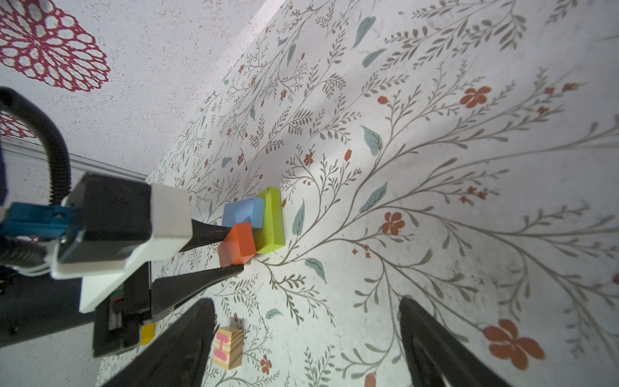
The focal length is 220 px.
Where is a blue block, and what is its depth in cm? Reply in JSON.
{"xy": [243, 211], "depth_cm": 22.6}
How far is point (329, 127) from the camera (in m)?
0.215
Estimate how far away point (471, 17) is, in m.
0.150
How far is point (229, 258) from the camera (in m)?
0.208
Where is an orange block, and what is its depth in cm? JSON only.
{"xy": [237, 247], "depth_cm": 19.9}
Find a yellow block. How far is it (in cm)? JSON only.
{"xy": [269, 239], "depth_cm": 21.1}
